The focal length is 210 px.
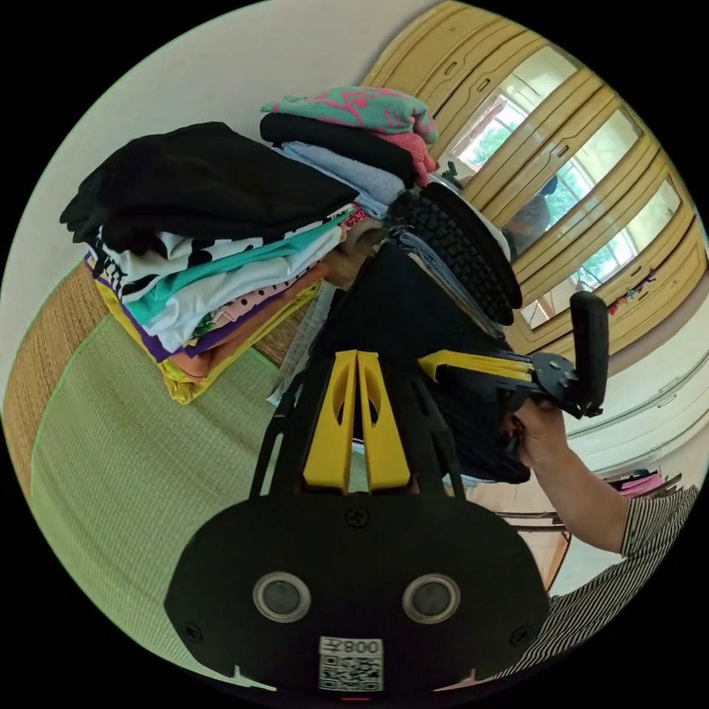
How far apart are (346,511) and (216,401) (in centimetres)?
28.1

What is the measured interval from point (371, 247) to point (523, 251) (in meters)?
0.740

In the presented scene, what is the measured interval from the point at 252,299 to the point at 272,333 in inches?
5.71

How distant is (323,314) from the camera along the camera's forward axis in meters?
0.343

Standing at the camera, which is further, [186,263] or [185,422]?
[185,422]

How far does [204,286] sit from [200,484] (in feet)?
0.810

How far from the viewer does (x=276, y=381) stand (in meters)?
0.296

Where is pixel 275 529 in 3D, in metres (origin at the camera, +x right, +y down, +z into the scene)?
(-0.022, 0.046, 0.042)

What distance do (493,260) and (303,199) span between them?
44.1cm

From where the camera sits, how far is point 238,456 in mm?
235

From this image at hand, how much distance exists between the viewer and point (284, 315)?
0.343 meters

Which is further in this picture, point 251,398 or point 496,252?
point 496,252

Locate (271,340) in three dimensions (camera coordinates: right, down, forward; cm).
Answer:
(-14.0, -3.3, 32.5)

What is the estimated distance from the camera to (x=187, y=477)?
192 mm

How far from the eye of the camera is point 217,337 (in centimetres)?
18.6

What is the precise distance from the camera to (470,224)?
14.84 inches

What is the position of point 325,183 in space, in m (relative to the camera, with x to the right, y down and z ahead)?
(-0.040, -0.229, 0.209)

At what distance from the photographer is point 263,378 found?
0.293m

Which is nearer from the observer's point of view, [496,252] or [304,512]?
[304,512]

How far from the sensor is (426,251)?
454 millimetres

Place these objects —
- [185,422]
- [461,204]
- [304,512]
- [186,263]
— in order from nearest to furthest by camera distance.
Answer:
[304,512]
[186,263]
[185,422]
[461,204]

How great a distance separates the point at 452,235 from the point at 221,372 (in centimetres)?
54.0

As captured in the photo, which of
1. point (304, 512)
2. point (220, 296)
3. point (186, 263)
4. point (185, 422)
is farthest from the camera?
point (185, 422)
